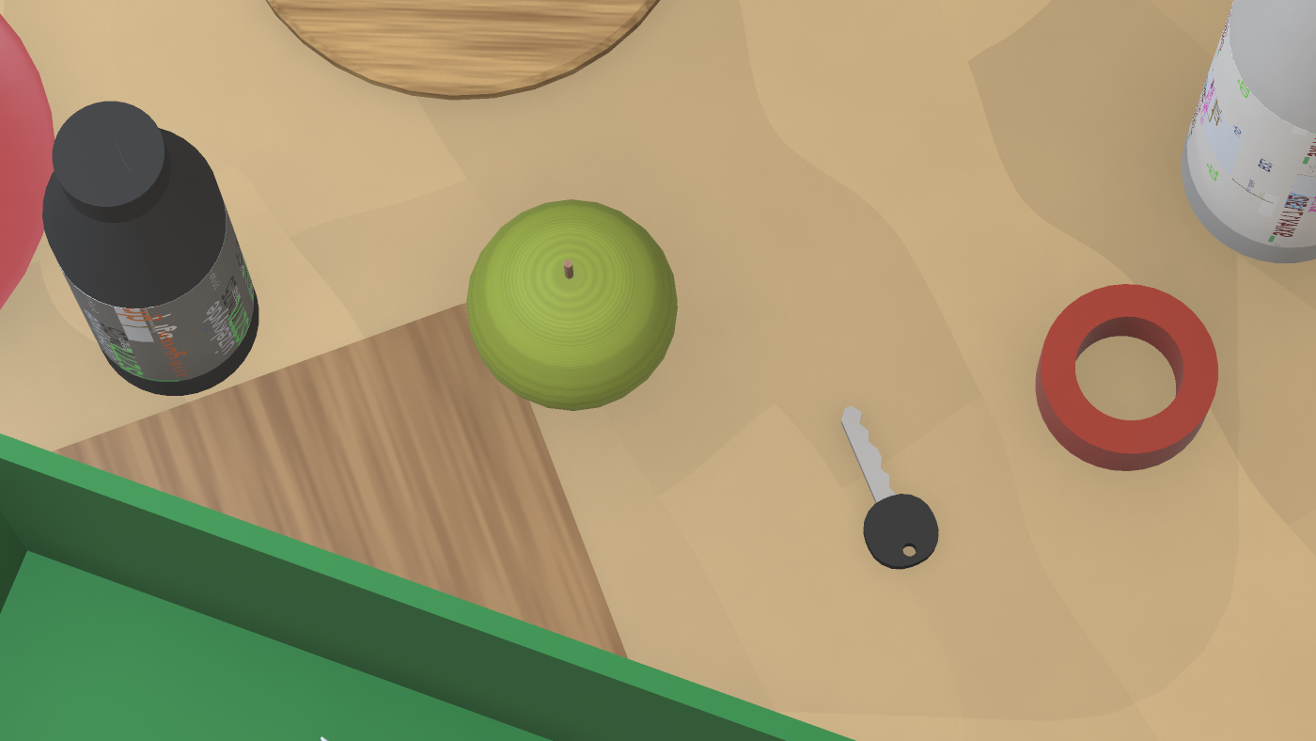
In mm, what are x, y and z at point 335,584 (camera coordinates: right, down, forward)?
(-86, 57, 1019)

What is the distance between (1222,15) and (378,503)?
0.30 meters

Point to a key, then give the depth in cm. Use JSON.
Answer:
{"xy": [889, 509], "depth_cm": 113.7}

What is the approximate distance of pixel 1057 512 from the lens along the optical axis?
1140mm

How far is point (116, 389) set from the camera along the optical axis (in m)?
1.15

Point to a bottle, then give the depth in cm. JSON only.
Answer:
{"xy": [148, 251], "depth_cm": 104.7}

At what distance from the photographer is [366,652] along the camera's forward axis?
3.586 feet

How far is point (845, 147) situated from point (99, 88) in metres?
0.23

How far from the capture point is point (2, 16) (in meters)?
1.17

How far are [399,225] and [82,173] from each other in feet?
0.54

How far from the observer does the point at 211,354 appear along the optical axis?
1.13 meters

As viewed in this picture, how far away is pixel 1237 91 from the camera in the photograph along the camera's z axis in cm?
107.1

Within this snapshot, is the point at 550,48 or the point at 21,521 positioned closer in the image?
the point at 21,521

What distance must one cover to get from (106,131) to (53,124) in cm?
15.8

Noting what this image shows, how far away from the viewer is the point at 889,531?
3.724ft

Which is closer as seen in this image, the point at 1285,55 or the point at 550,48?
the point at 1285,55

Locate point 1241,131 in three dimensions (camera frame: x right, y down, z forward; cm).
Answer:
(16.5, -6.8, 108.7)

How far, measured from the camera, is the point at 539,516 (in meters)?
1.14
